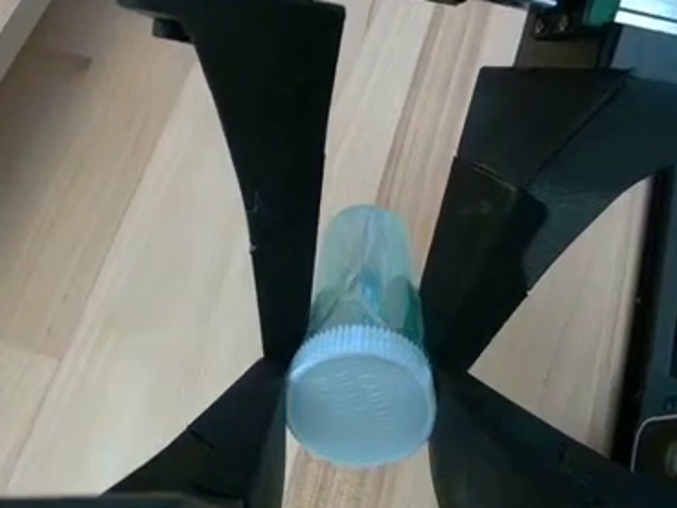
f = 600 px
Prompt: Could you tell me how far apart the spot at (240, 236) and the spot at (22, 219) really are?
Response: Approximately 91 mm

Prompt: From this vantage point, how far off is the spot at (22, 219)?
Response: Approximately 235 mm

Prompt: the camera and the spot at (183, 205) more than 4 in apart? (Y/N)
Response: Y

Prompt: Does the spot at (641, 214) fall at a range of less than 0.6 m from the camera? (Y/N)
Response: Y

